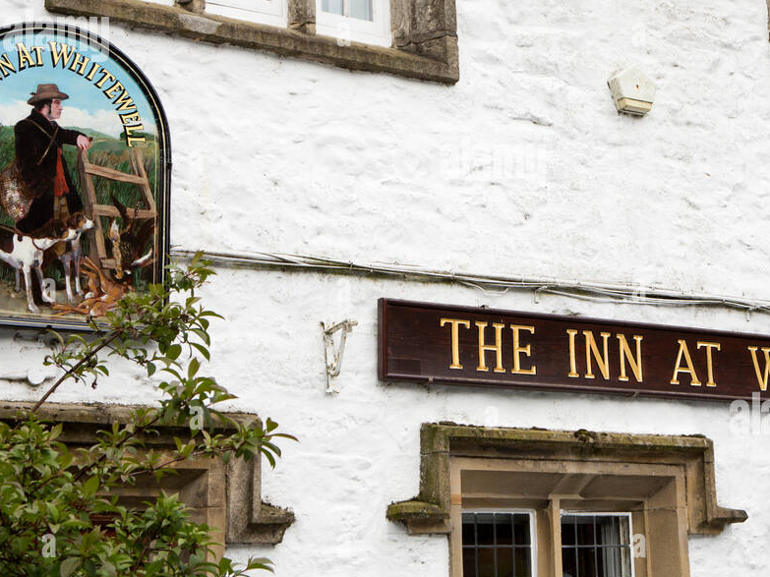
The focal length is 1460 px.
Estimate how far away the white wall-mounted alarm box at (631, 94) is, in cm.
780.9
